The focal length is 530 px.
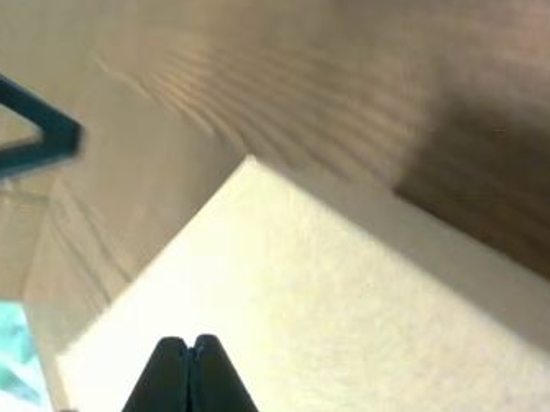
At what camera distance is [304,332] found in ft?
0.67

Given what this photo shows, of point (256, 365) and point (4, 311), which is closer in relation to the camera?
point (256, 365)

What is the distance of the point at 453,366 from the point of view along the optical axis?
0.16 m

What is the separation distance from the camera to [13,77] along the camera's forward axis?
752 millimetres

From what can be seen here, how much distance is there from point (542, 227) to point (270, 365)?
0.13 meters

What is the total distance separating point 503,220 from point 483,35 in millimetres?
94

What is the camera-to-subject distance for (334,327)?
19.4 cm

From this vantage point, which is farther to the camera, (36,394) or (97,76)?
(36,394)

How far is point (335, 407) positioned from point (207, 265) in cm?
9.2

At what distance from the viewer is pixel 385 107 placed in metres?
0.33

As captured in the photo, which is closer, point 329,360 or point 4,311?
point 329,360

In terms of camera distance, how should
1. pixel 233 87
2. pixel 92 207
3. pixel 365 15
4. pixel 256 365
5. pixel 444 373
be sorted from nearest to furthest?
pixel 444 373 < pixel 256 365 < pixel 365 15 < pixel 233 87 < pixel 92 207

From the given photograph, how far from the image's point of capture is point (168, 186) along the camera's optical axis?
529 mm

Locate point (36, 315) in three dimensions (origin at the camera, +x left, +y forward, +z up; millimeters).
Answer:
(390, 831, -182)

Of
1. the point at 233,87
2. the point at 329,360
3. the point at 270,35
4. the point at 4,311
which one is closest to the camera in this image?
the point at 329,360

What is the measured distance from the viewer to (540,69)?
0.849 ft

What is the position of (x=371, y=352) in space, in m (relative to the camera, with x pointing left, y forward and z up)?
(-0.030, 0.181, -0.047)

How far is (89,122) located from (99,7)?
189 mm

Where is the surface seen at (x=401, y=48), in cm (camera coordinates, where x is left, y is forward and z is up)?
(-7.2, 32.2, 9.2)

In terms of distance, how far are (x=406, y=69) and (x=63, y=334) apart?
59.6cm

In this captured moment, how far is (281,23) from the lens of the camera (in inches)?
16.36

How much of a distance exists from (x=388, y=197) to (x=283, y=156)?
10.0 centimetres

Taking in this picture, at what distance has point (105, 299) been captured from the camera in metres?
0.61
